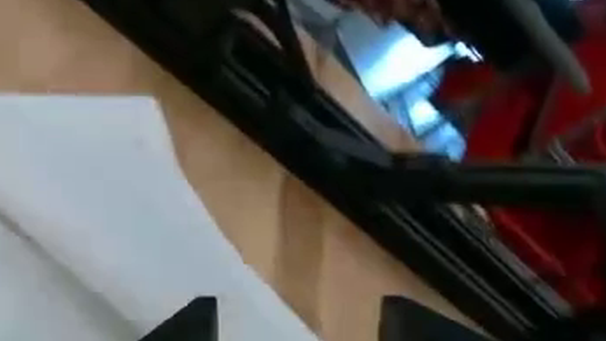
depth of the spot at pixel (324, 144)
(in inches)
Roughly 12.9 in.

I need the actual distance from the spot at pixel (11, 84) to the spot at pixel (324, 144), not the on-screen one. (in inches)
approx 6.8 in

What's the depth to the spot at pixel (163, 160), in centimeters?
Approximately 24.9 cm.

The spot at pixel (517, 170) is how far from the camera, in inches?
The camera is 12.1 in from the spot at pixel (517, 170).

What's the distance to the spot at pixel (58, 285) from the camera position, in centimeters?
I'd estimate 17.6 cm.

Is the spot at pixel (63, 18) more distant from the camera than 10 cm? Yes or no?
Yes.

